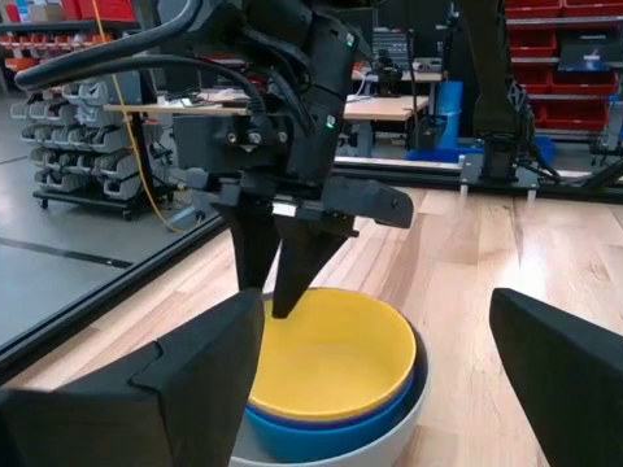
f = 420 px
The real-world distance between the point at <91, 235> and the point at <156, 219> is approximately 0.40 m.
The real-world distance between the point at <253, 308> and the point at <342, 365> is approximately 0.22 m.
The real-world distance between the point at <379, 91> and the point at <126, 193> is approximately 1.89 m.
